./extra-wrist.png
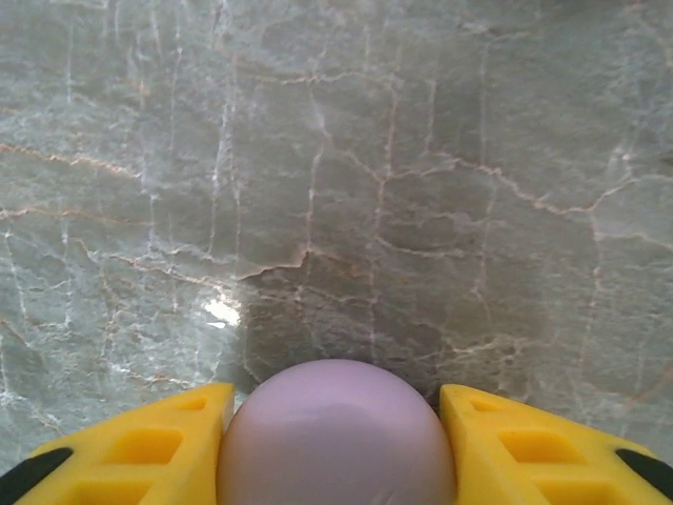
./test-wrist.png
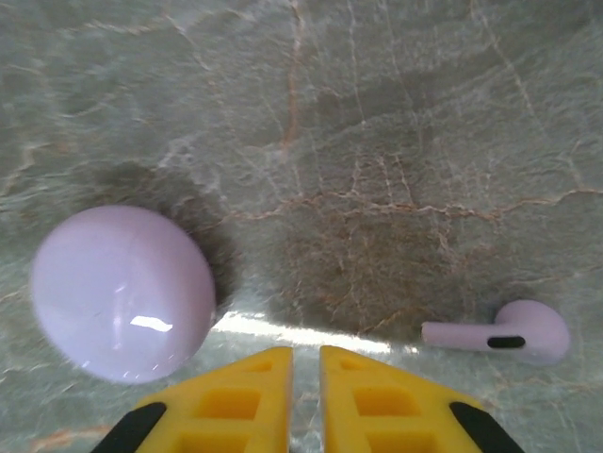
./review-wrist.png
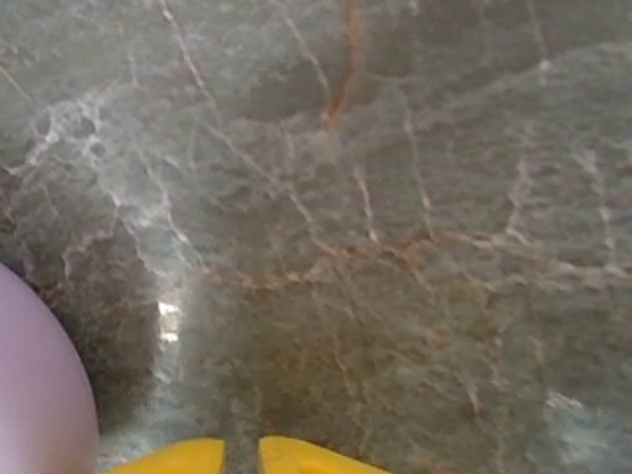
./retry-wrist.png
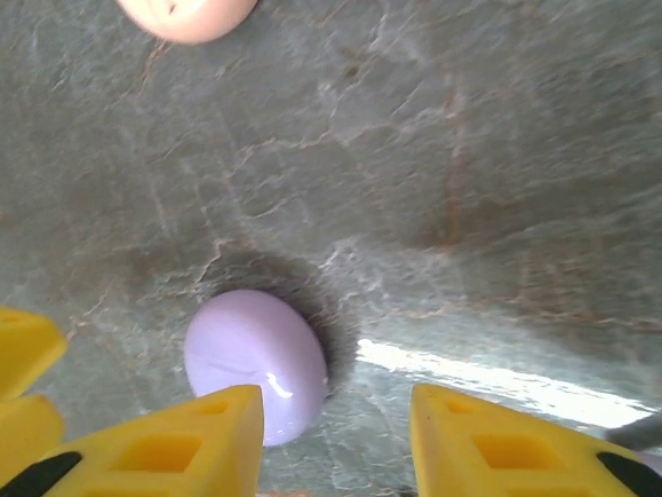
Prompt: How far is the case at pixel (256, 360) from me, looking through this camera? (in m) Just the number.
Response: 0.127

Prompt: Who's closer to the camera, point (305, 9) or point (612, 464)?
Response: point (612, 464)

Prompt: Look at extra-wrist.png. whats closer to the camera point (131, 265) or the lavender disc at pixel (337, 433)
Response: lavender disc at pixel (337, 433)

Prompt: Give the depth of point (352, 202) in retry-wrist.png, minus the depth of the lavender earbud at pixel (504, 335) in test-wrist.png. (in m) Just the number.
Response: 0.038

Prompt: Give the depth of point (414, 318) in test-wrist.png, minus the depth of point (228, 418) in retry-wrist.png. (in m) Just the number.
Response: 0.025

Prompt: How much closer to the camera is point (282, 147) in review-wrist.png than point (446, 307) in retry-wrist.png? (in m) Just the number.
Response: 0.037

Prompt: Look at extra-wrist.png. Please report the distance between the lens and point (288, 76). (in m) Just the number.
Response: 0.082

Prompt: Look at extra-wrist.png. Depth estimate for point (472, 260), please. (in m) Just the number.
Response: 0.085

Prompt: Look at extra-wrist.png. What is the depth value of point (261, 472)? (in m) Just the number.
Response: 0.074

